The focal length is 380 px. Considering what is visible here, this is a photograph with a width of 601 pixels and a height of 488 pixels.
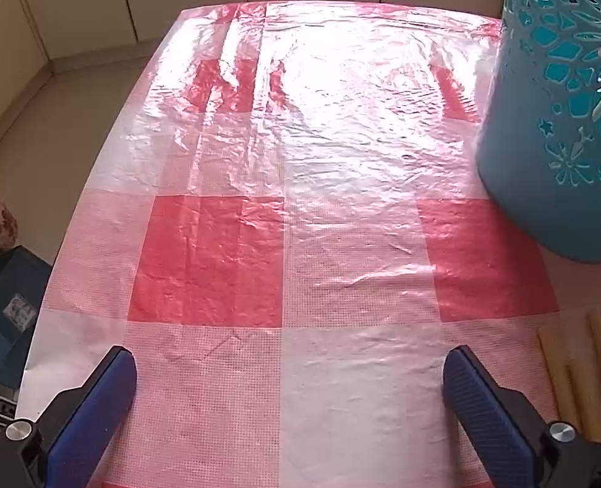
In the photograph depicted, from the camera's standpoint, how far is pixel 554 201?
125 mm

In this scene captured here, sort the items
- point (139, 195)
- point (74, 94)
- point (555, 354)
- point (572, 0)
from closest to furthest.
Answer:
point (572, 0) → point (555, 354) → point (139, 195) → point (74, 94)

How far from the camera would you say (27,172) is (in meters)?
0.808

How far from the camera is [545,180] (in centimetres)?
12.3

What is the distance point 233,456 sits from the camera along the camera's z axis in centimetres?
9.9

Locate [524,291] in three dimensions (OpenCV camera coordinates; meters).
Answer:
(0.088, 0.019, 0.131)

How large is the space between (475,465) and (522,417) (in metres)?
0.037

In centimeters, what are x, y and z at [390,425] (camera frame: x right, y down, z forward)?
(2.8, 5.6, 10.5)

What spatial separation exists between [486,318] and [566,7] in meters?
0.110

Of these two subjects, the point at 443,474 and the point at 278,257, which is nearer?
the point at 443,474

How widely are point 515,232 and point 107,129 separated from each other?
1.003 m

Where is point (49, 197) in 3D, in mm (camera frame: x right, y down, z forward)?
(-593, -110, 756)

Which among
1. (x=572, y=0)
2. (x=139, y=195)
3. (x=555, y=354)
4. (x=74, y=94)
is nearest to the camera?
(x=572, y=0)

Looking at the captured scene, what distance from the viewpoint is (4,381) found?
458 mm

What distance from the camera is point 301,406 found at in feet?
0.357

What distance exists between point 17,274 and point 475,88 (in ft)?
2.649

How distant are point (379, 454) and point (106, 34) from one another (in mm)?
1307

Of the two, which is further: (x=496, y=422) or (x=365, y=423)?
(x=365, y=423)

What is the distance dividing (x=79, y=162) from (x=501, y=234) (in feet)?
3.088

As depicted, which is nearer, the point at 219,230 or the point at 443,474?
the point at 443,474

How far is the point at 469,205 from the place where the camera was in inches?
6.09

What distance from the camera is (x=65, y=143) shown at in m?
0.861

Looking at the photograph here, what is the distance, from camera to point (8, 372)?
46.1 cm
